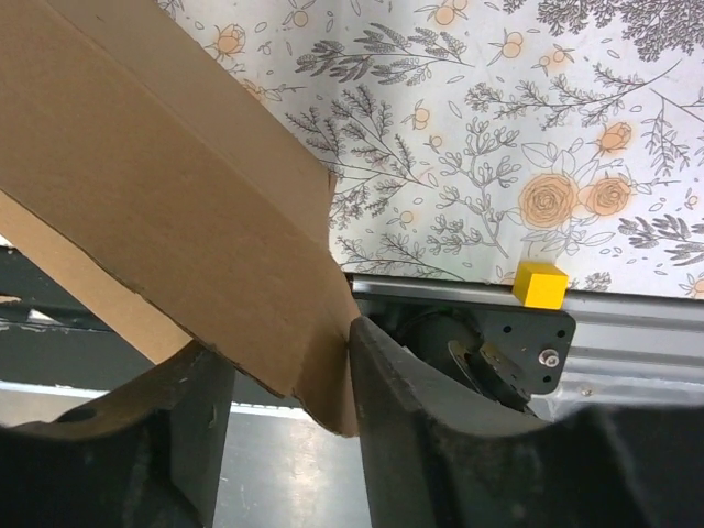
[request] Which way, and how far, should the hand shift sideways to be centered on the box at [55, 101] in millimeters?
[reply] Left: 49 mm.
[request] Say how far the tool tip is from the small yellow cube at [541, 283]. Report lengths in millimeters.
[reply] Approximately 245 mm.
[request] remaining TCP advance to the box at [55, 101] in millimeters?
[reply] Approximately 9 mm.
